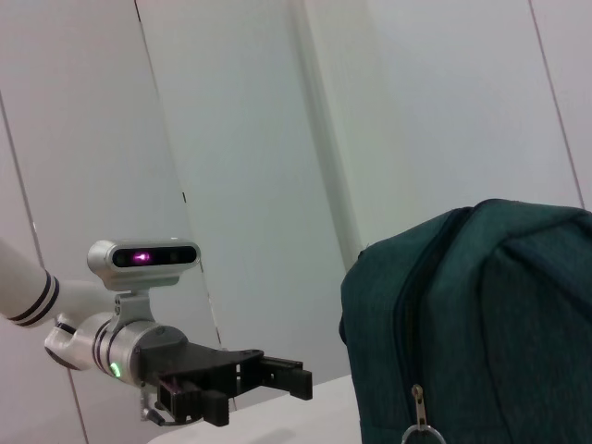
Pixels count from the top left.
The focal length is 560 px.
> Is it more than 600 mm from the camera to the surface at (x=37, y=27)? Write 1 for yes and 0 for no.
1
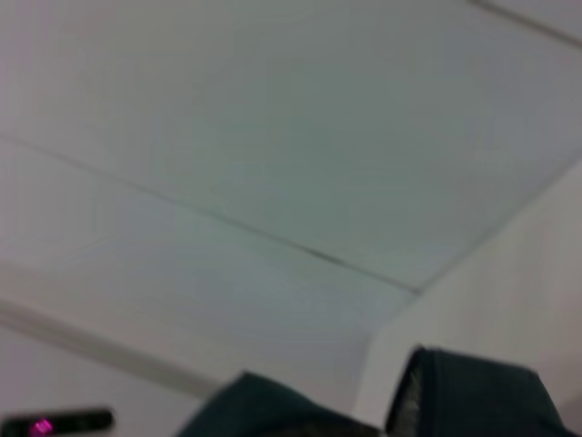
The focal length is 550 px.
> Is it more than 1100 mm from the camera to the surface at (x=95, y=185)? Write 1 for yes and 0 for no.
0
